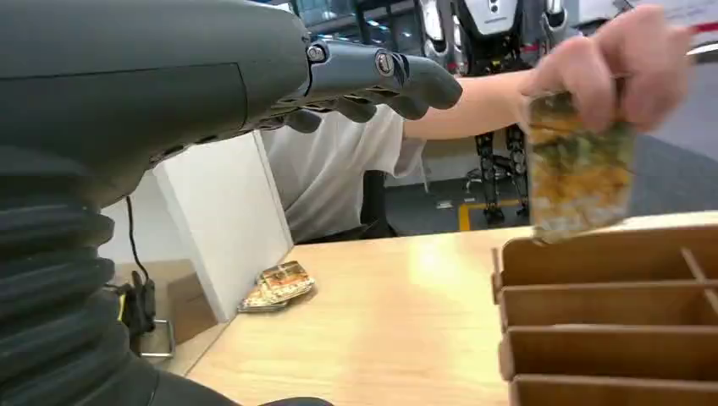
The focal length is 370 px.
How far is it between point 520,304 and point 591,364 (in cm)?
4.4

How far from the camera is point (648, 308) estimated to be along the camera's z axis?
191 millimetres

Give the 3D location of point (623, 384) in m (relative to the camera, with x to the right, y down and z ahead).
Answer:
(0.115, 0.079, 0.163)

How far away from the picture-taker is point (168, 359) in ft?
1.321

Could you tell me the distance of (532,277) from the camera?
235 millimetres

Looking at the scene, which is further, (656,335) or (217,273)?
(217,273)

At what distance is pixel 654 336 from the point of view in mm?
172

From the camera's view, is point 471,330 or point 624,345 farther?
point 471,330

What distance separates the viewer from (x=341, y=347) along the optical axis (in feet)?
1.209

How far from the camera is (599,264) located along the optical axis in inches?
8.61

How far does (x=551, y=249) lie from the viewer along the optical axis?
0.227 meters

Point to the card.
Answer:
(579, 164)

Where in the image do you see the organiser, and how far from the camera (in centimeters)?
(610, 312), 19.7 centimeters

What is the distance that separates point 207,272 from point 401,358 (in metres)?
0.253

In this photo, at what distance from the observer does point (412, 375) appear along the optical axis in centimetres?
31.6

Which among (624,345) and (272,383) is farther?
(272,383)

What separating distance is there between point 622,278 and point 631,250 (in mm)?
18

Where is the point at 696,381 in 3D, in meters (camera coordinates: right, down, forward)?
(0.158, 0.083, 0.174)

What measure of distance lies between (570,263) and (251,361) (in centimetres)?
31.3
